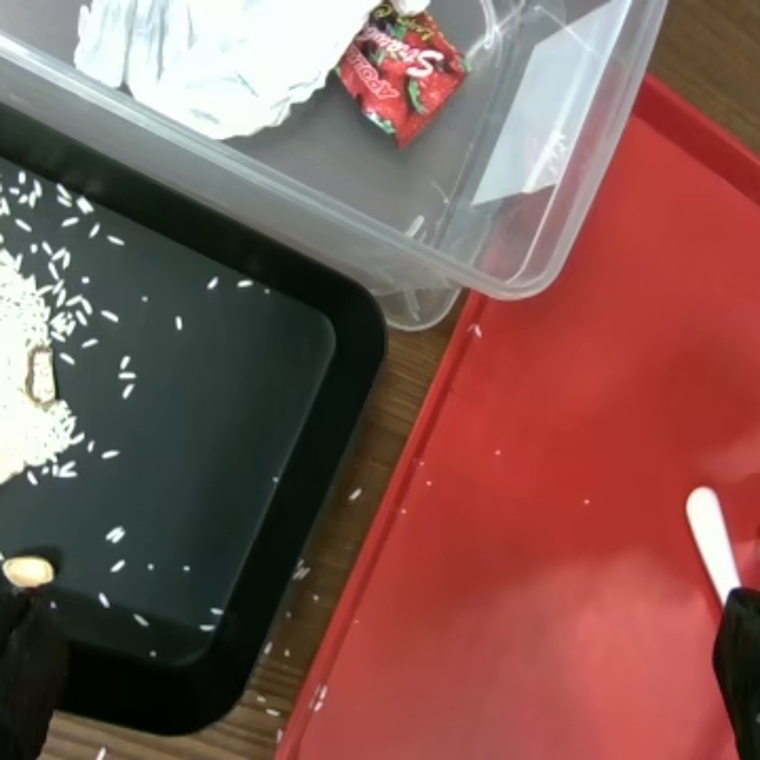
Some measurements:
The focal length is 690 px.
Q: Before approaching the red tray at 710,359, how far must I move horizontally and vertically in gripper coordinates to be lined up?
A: 17.9 cm right / 8.5 cm down
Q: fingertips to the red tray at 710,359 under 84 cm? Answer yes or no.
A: yes
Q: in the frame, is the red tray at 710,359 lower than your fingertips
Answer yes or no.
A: no
